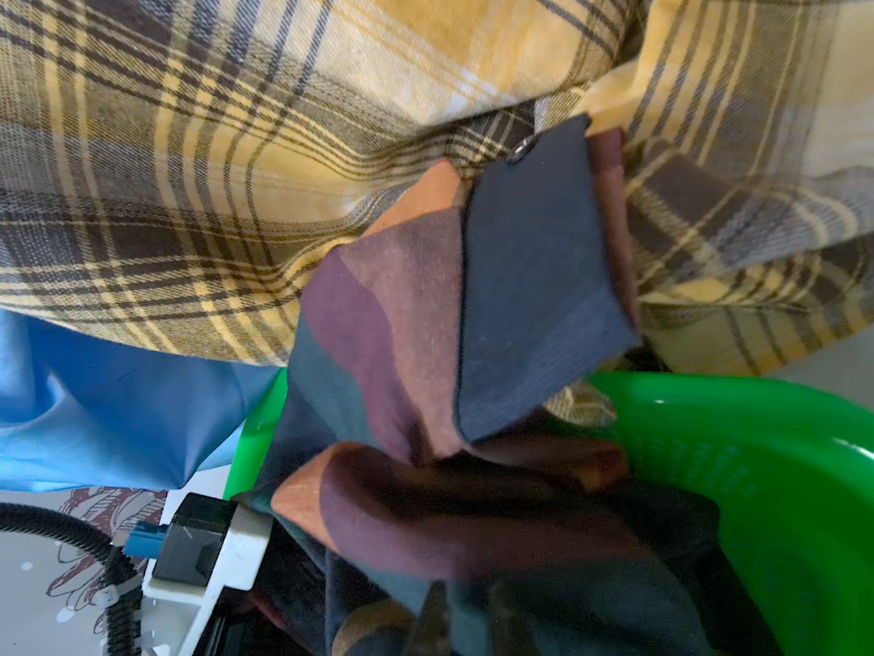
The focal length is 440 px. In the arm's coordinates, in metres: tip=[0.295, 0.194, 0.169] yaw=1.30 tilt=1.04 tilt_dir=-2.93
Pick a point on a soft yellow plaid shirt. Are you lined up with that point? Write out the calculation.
Soft yellow plaid shirt: pixel (121, 141)
Spot straight below the gripper: (466, 602)
Offset right in the image ≈ -0.142 m
Offset up in the image ≈ 0.164 m
Image right, in the arm's axes = (cos(yaw), sin(yaw)) = (cos(1.30), sin(1.30)) = (0.267, 0.964)
Image up, in the arm's axes = (-sin(yaw), cos(yaw)) = (-0.964, 0.267)
Move = offset right · image right + offset up · image up = -0.142 · (0.267, 0.964) + 0.164 · (-0.964, 0.267) = (-0.196, -0.093) m
New position = tip + move = (0.295, 0.194) + (-0.196, -0.093) = (0.099, 0.101) m
Length of the move = √((-0.196)² + (-0.093)²) = 0.217 m
Lined up (within 0.02 m)? 0.217 ≥ 0.02, so no
